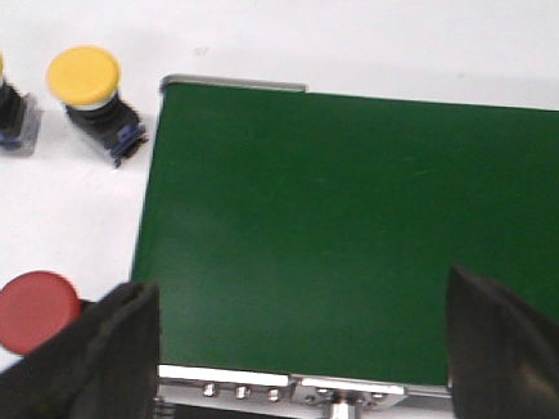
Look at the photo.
The offset in depth of point (413,68) relative to point (82,113) is 74 millimeters.
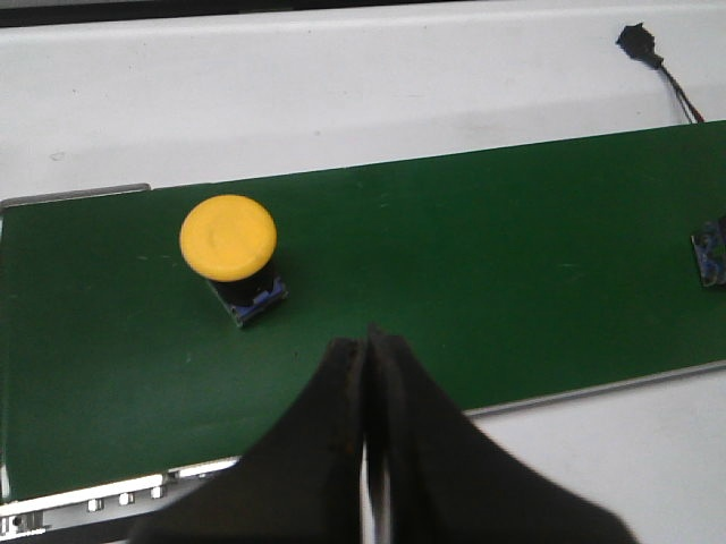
The offset in depth of point (698,109) relative to the belt seen at (477,261) is 141 millimeters.
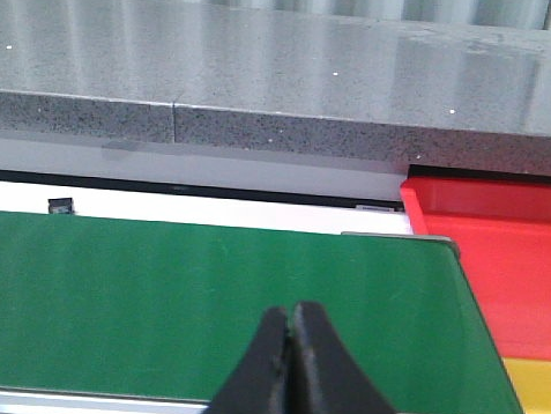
The offset in depth of point (126,318) relative to point (75,384) is 38 millimeters.
